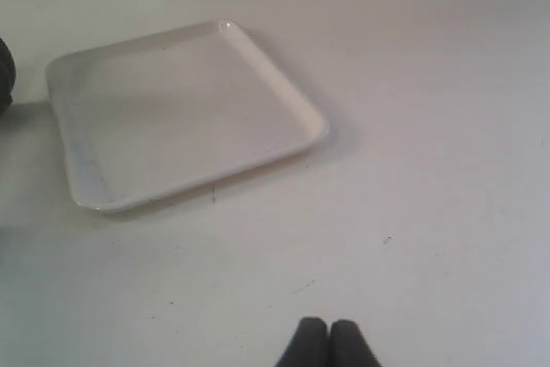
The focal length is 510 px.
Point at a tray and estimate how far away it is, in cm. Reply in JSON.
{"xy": [168, 112], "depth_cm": 42.7}
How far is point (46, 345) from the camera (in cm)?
27.0
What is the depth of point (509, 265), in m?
0.291
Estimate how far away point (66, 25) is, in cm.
56.5
